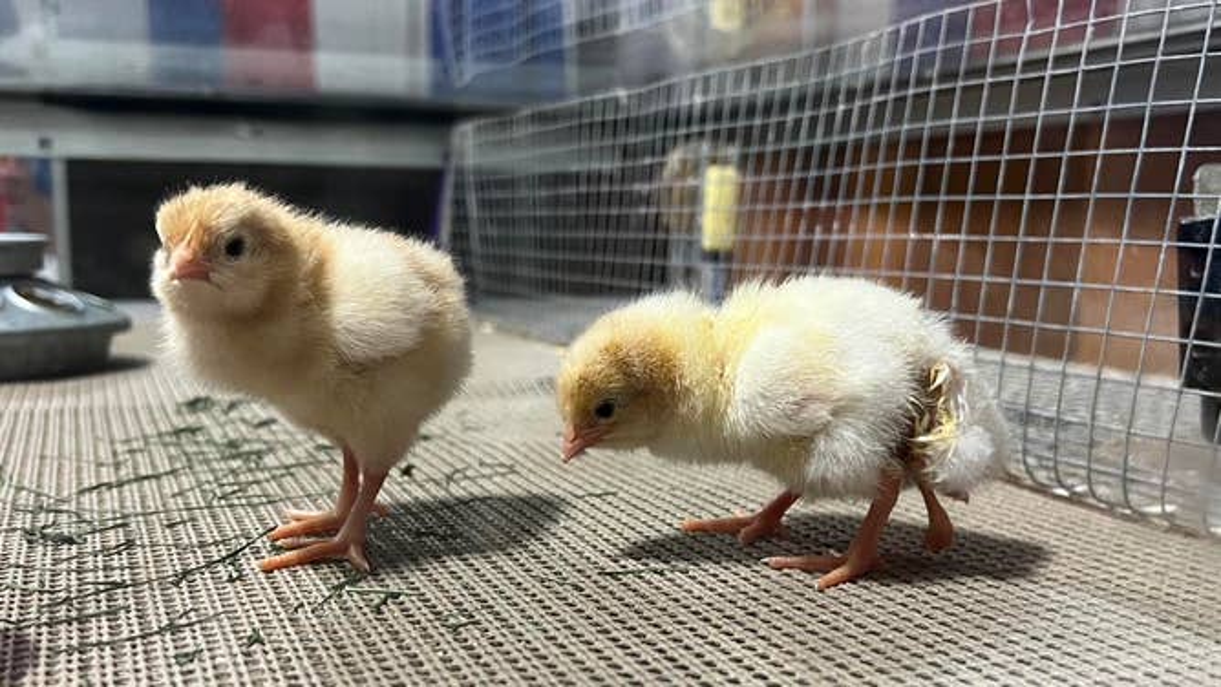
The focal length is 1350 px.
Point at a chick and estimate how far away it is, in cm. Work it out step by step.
Position in the image: (792, 401)
Opposite edges: (565, 364), (1004, 437)
Size in the image = √((1004 − 565)² + (437 − 364)²) = 445 px
True size ≈ 9.0 cm
Depth = focal length × true size ÷ size in the image = 1350 × 9.0 ÷ 445 = 27.3 cm
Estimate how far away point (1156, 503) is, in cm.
31.0
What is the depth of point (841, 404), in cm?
26.2
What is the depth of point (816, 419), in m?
0.262
